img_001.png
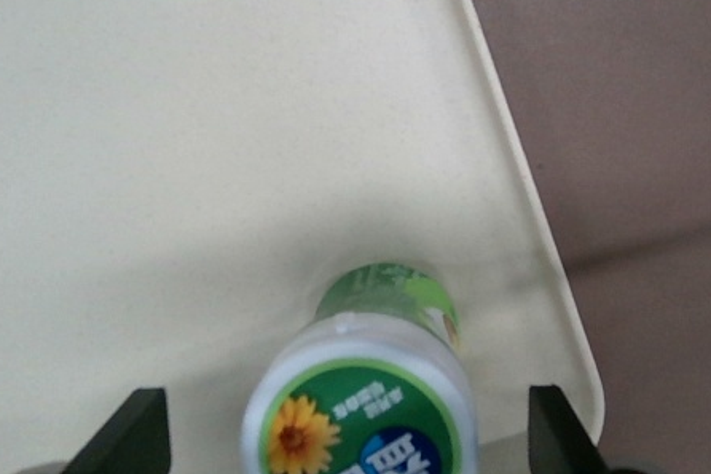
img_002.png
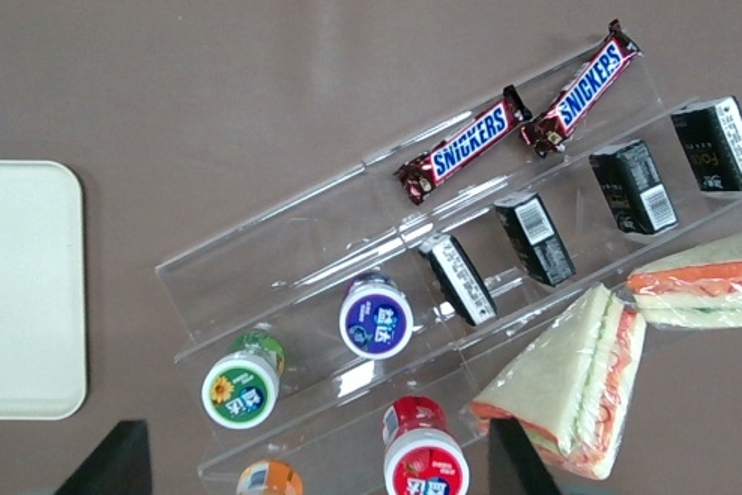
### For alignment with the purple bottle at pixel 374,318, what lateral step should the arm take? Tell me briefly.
Just about 0.7 inches right.

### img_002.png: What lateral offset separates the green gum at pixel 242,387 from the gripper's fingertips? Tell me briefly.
3.2 inches left or so.

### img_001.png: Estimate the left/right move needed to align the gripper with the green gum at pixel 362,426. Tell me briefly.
0.1 inches right, roughly.

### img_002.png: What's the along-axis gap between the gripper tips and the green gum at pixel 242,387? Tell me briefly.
The green gum at pixel 242,387: 10.5 inches.

